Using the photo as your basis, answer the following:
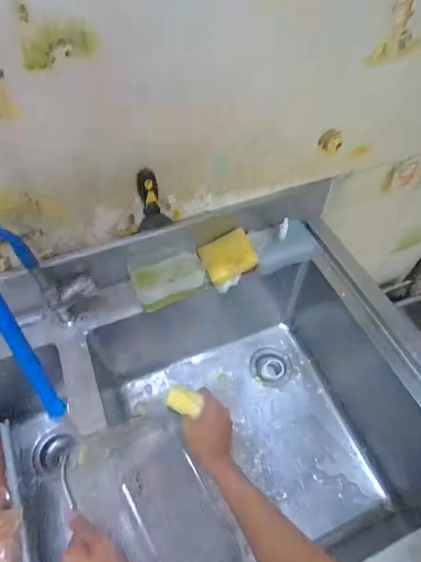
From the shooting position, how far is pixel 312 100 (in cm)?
64.2

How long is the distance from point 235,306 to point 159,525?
648 millimetres

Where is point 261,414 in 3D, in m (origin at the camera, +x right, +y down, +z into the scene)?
(0.126, 0.327, 0.910)

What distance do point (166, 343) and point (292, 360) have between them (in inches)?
13.40

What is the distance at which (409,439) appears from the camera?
2.359 ft

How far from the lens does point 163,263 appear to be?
0.731 m

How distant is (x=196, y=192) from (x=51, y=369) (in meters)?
0.417

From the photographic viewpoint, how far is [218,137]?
2.137ft

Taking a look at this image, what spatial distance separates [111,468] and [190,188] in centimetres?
47.0

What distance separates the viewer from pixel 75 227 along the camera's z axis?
2.075ft

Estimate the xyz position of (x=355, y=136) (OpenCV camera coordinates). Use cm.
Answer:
(28.9, -28.6, 73.5)

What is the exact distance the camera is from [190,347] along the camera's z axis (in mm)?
1044

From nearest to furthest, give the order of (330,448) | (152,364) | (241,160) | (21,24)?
1. (21,24)
2. (241,160)
3. (330,448)
4. (152,364)

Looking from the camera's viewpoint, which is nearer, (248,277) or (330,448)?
(330,448)

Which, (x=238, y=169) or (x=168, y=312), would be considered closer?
(x=238, y=169)

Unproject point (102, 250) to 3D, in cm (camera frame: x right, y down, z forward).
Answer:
(-20.0, -5.6, 68.3)

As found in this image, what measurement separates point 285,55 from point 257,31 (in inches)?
2.23

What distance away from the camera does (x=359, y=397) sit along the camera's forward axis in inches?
33.11

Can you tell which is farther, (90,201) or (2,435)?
(2,435)

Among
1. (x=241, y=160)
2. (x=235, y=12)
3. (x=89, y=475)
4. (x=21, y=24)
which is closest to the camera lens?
(x=21, y=24)

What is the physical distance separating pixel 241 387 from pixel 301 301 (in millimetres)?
265

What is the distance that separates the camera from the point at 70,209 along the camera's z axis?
607mm

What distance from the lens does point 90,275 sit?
68.7 cm
